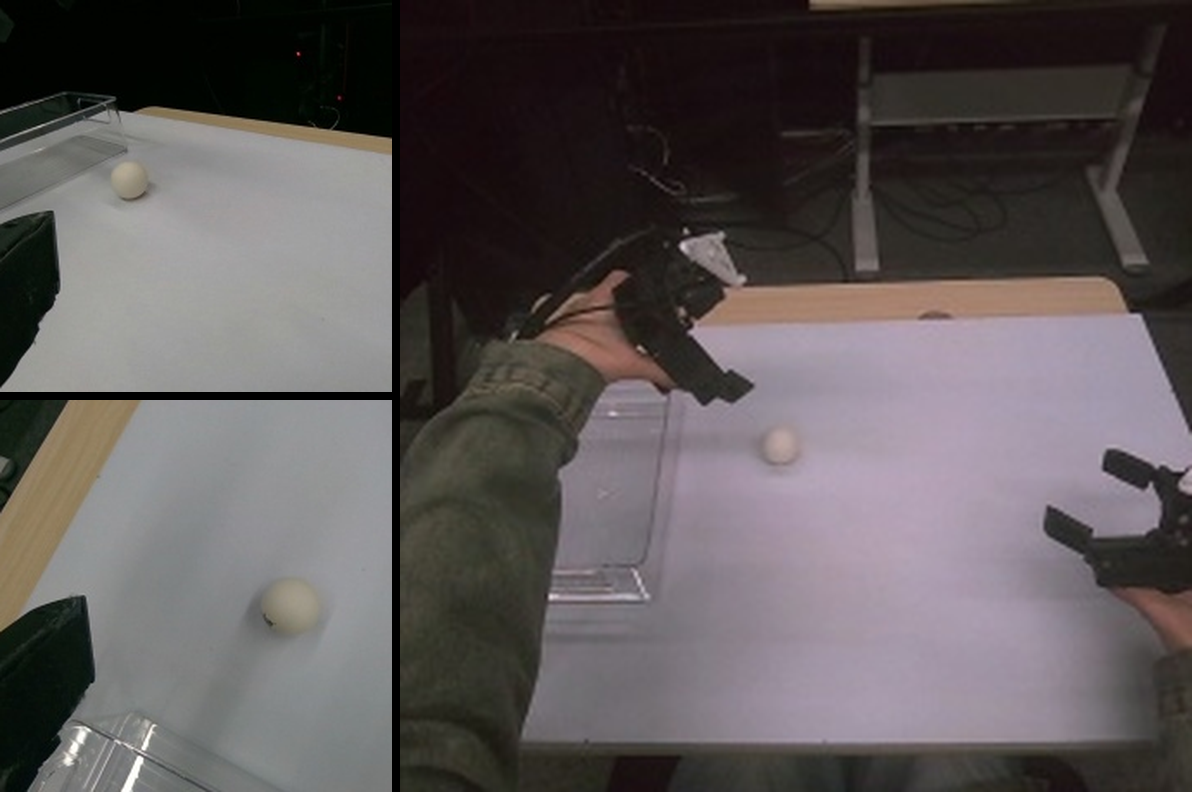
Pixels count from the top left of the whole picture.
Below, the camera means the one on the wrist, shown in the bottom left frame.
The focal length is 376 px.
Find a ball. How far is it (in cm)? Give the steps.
Position in the image: (290, 606)
Endpoints: (261, 606), (320, 606)
Size in the image = 320 - 261 = 59 px
True size: about 4.0 cm
Distance = focal length * true size / size in the image = 376 * 4.0 / 59 = 25.5 cm
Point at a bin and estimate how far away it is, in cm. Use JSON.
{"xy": [127, 758], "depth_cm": 27.9}
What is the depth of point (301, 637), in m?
0.280
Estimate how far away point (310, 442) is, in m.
0.316
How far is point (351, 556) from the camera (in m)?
0.287
